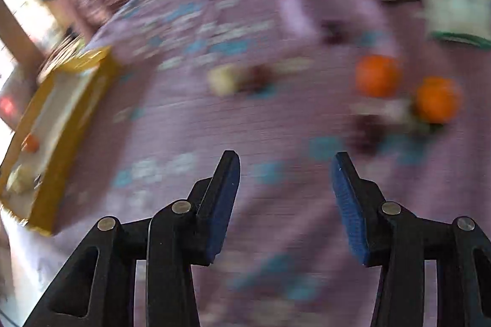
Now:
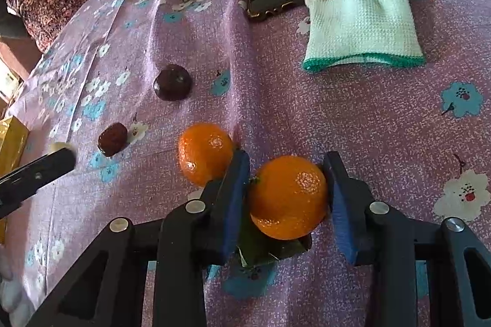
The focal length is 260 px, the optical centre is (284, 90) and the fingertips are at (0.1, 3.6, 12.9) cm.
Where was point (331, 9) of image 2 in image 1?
[446, 6]
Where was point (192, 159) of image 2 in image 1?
[378, 77]
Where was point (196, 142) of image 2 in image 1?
[380, 68]
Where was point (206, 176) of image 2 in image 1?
[387, 90]
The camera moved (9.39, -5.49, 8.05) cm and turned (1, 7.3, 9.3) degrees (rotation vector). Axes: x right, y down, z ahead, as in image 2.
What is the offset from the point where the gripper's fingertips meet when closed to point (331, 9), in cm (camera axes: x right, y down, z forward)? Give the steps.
In image 1: (446, 6)
Lens distortion: too large to triangulate
Depth ≈ 15.9 cm
Right of the camera ≈ 3.1 cm
Down from the camera ≈ -5.2 cm
From the fingertips = (right, down, depth) − fingertips = (3.1, -5.2, 15.9) − (0.1, 3.6, 12.9) = (3.0, -8.8, 3.0) cm
Between the fingers? no
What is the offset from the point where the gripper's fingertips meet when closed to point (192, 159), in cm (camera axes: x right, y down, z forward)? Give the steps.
In image 1: (378, 77)
Lens distortion: too large to triangulate
Depth ≈ 12.3 cm
Right of the camera ≈ -4.7 cm
Down from the camera ≈ 3.5 cm
From the fingertips = (right, down, depth) − fingertips = (-4.7, 3.5, 12.3) − (0.1, 3.6, 12.9) = (-4.8, -0.1, -0.6) cm
Between the fingers? maybe
